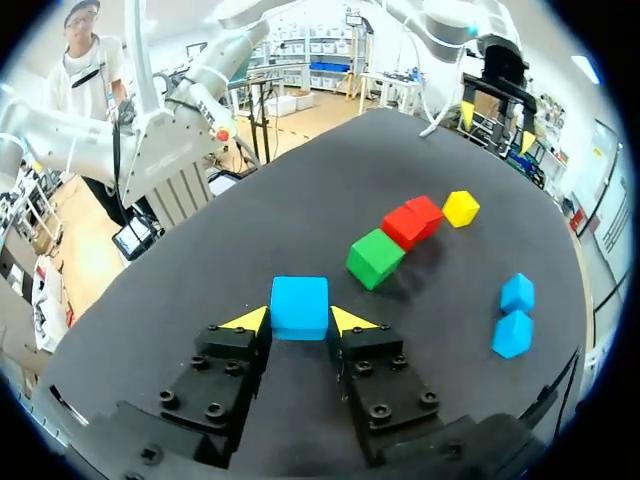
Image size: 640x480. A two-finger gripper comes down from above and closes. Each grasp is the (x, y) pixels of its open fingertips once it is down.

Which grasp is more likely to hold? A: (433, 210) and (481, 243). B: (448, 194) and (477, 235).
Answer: B

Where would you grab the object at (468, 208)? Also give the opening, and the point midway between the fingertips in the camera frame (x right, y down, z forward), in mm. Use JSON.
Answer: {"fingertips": [[441, 194], [474, 235]], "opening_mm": 72, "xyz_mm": [185, -23, 209]}

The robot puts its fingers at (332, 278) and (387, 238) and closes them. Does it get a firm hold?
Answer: No

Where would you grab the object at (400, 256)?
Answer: [[332, 247], [410, 283]]

